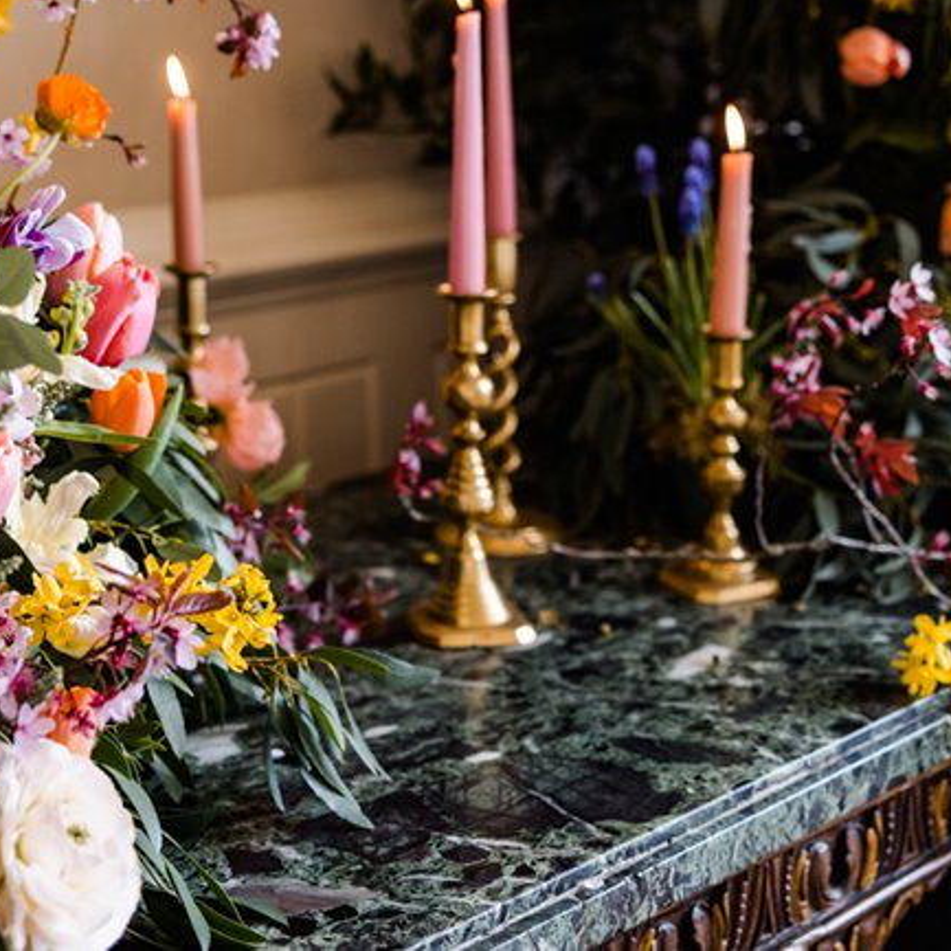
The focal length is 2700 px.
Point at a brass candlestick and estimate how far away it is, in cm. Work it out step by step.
Location: (468, 504)
Opposite edges: (464, 297), (468, 644)
Apparent size = sqrt((468 - 464)^2 + (644 - 297)^2) = 347 px
True size: about 20.9 cm
Depth = focal length * true size / apparent size = 2700 * 20.9 / 347 = 162.6 cm
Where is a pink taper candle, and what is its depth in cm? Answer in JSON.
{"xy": [466, 152], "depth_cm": 156.4}
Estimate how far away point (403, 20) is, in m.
2.114
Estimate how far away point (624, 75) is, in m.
1.982
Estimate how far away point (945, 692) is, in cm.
153.0
